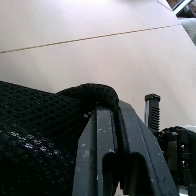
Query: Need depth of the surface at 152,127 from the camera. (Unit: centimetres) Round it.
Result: 13 centimetres
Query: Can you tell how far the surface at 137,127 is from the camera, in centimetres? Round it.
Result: 7 centimetres
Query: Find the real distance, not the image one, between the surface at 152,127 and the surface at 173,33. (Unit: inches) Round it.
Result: 18 inches
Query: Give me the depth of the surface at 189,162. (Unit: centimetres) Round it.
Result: 11 centimetres
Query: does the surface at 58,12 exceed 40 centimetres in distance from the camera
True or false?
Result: false
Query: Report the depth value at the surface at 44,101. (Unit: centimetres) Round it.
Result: 10 centimetres
